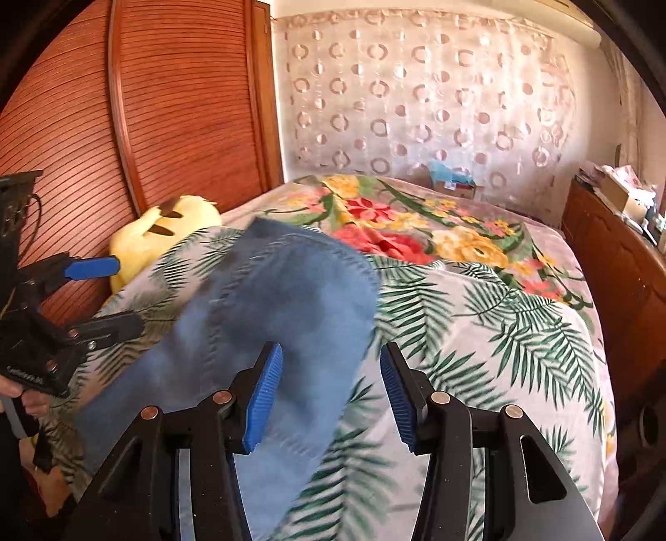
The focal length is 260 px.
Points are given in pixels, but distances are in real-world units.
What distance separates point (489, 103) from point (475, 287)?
5.680ft

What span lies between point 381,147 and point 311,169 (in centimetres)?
63.4

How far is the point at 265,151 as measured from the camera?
1.150m

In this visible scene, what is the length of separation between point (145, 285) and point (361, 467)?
0.378 metres

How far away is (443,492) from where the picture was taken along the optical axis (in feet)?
0.127

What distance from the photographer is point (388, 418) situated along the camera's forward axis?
17.9 centimetres

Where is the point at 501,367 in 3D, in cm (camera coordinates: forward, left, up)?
(20.7, -17.0, -8.2)

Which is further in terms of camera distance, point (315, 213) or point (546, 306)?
point (315, 213)

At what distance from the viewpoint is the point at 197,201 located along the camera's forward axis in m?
0.637

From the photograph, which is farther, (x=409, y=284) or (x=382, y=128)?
(x=382, y=128)

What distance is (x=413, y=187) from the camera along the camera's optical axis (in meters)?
1.214

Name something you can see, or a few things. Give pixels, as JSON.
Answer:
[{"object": "wooden wardrobe", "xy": [125, 125]}]

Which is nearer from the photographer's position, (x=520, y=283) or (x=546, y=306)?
(x=546, y=306)

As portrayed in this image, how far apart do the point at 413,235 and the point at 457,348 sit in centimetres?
73.0

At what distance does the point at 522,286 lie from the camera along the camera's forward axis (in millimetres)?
671

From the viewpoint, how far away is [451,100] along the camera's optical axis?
1.285 metres

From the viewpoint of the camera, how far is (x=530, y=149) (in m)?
1.184

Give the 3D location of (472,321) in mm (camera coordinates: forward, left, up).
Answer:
(257, -159, -40)
